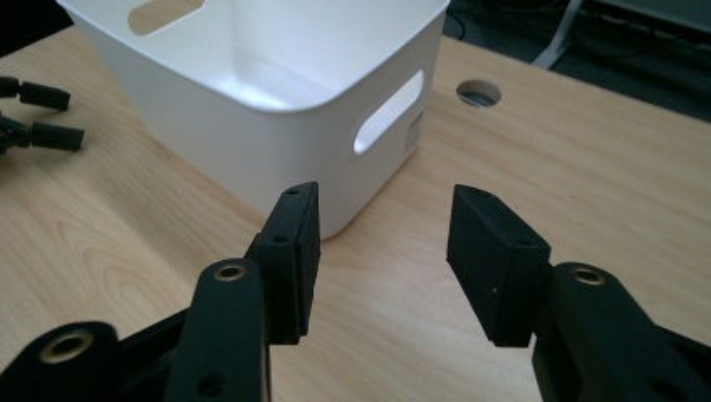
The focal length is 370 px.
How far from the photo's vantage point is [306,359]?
0.250 m

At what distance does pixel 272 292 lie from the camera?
0.248ft

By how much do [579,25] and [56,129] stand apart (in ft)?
6.540

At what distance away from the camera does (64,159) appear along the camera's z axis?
365 millimetres

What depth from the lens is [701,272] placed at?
28.2 centimetres

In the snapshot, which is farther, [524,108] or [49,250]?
[524,108]

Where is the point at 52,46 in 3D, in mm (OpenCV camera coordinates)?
(-410, -210, 491)

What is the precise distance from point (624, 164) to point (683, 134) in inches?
3.36

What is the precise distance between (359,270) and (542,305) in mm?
219

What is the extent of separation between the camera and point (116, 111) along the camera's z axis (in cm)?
40.7

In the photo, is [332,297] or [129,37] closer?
[332,297]

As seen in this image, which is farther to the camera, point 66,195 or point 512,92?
point 512,92

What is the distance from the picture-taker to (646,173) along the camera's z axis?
33.9 centimetres

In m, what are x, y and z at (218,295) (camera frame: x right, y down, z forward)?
(-0.023, 0.016, 0.062)

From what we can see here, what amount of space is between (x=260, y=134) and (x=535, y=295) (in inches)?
6.38

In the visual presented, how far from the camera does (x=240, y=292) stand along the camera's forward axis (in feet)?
0.207

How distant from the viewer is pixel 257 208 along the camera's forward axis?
0.309 m

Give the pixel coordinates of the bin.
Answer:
(277,101)
